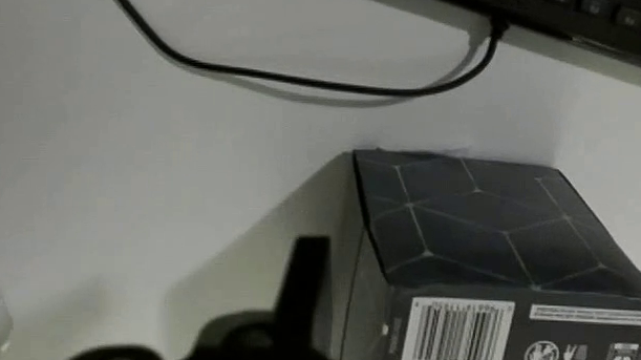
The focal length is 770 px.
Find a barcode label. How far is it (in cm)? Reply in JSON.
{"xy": [454, 325], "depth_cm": 28.8}
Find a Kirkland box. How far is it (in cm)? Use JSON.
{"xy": [496, 304], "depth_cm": 28.8}
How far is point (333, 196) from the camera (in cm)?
40.6
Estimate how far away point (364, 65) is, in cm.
38.3
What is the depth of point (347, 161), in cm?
40.0
